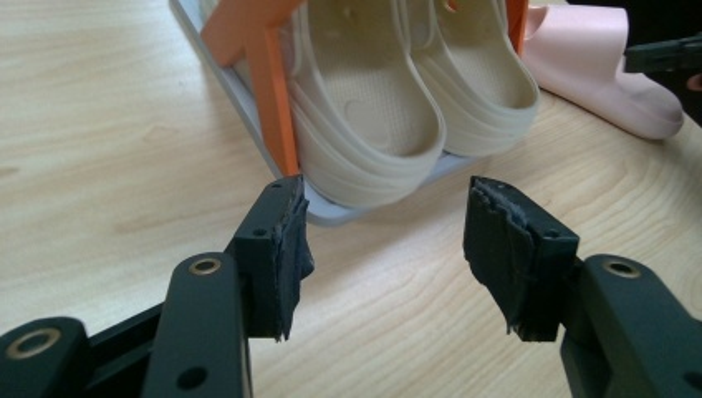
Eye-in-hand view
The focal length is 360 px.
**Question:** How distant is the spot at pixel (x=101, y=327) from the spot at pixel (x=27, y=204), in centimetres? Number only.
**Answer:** 7.9

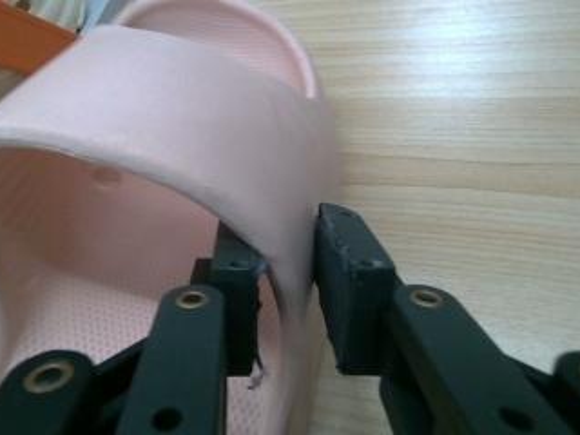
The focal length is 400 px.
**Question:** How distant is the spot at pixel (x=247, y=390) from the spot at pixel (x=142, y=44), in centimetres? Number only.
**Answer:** 8.9

